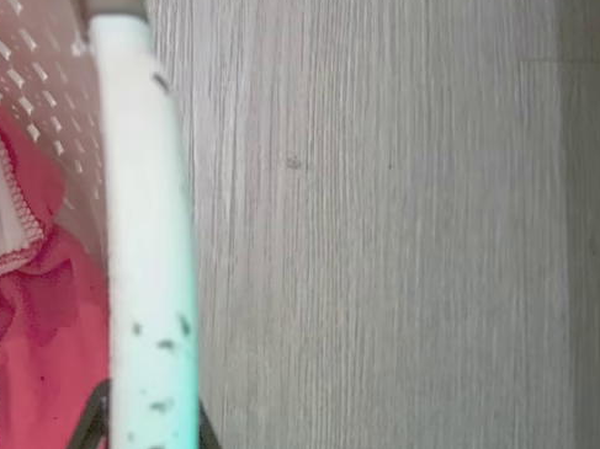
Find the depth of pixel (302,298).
25.9 cm
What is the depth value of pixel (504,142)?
28.5 cm
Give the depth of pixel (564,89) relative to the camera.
29.3 cm
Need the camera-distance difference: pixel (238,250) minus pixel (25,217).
10.5 cm
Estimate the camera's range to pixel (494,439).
25.3 cm
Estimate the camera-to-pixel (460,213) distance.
27.5 cm
